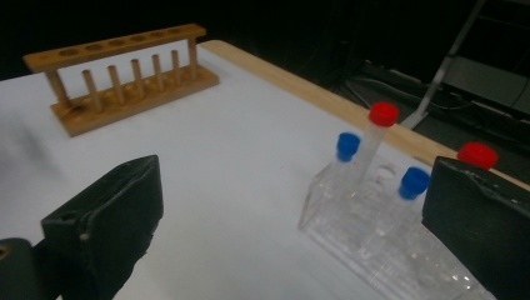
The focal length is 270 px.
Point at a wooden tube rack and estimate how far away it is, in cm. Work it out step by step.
Position in the image: (89, 111)
Edges: (56, 93), (196, 56)
Apparent size = √((196 - 56)² + (93 - 56)²) = 145 px
Physical size ≈ 20.2 cm
Distance from the camera = focal length × physical size / apparent size = 270 × 20.2 / 145 = 37.6 cm
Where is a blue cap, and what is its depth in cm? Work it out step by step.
Position in the image: (414, 180)
Edges: (406, 199), (420, 170)
Apparent size = √((420 - 406)² + (199 - 170)²) = 32 px
Physical size ≈ 2.2 cm
Distance from the camera = focal length × physical size / apparent size = 270 × 2.2 / 32 = 18.6 cm
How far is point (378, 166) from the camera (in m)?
0.249
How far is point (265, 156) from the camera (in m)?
0.351
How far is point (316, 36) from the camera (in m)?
1.472
